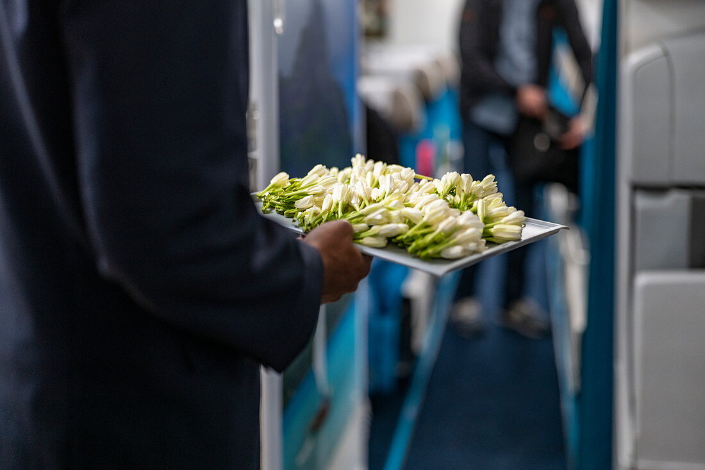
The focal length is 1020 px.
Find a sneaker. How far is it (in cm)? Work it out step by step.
Pixel: (525, 319)
Endpoints: (504, 310), (550, 330)
Size in the image = sqrt((550 - 504)**2 + (330 - 310)**2) = 50 px
True size ~ 21.8 cm
Distance from the camera = focal length * true size / size in the image = 1020 * 21.8 / 50 = 444.7 cm
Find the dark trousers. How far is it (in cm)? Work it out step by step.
Pixel: (520, 200)
Endpoints: (485, 130), (506, 307)
Size in the image = sqrt((506 - 485)**2 + (307 - 130)**2) = 178 px
True size ~ 73.3 cm
Distance from the camera = focal length * true size / size in the image = 1020 * 73.3 / 178 = 420.0 cm
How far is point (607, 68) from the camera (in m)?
2.517
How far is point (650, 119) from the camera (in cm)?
240.8
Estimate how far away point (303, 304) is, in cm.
168.4
